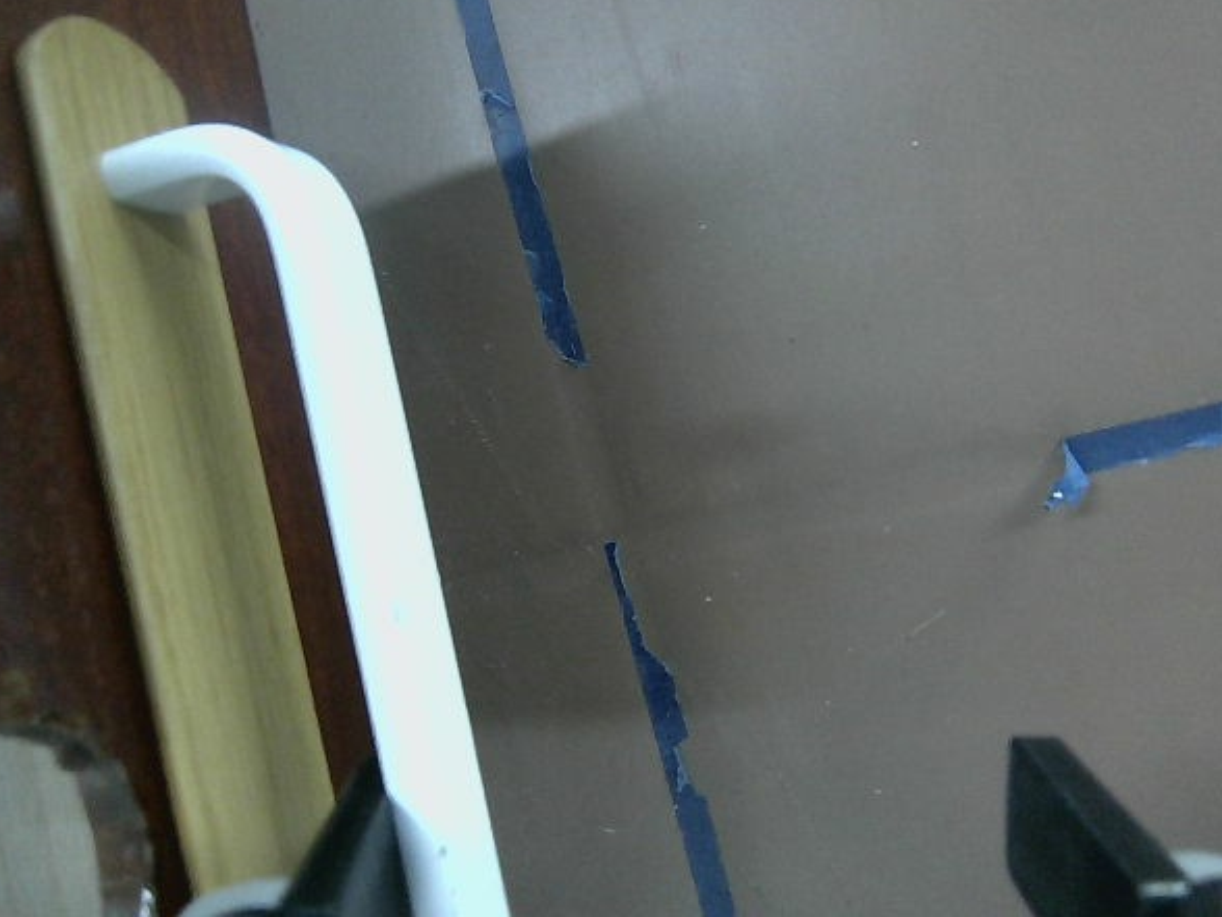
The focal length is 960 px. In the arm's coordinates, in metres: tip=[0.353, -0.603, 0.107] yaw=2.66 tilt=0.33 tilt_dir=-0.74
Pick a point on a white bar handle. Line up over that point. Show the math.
White bar handle: pixel (181, 169)
Going straight down, the gripper lands at: (807, 628)
Offset right in the picture ≈ -0.072 m
Offset up in the picture ≈ 0.099 m
Picture right, in the arm's axes = (cos(yaw), sin(yaw)) = (cos(2.66), sin(2.66)) = (-0.886, 0.463)
Picture up, in the arm's axes = (-sin(yaw), cos(yaw)) = (-0.463, -0.886)
Move = offset right × picture right + offset up × picture up = -0.072 × (-0.886, 0.463) + 0.099 × (-0.463, -0.886) = (0.018, -0.121) m
Target = tip + move = (0.353, -0.603) + (0.018, -0.121) = (0.371, -0.724) m
Distance to move = √(0.018² + (-0.121)²) = 0.122 m
Lined up before moving (within 0.02 m)? 0.122 ≥ 0.02, so no
